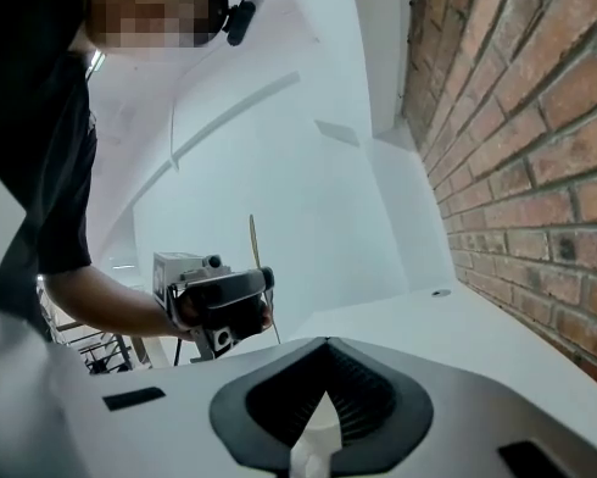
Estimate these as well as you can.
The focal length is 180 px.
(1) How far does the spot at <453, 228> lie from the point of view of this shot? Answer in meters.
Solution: 0.467 meters
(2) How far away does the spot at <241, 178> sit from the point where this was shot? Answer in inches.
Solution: 44.8 inches
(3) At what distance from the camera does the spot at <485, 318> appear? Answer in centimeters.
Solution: 25.1 centimeters
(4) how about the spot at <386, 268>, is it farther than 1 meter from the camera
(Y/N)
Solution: N
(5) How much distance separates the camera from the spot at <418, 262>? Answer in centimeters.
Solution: 61.2 centimeters
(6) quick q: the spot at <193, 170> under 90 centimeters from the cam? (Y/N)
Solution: N
